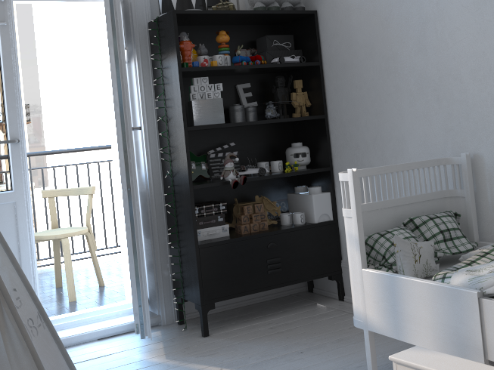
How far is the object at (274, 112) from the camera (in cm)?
384.3
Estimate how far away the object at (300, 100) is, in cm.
393.4
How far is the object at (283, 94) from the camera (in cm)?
395.3
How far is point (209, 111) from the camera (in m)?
3.543
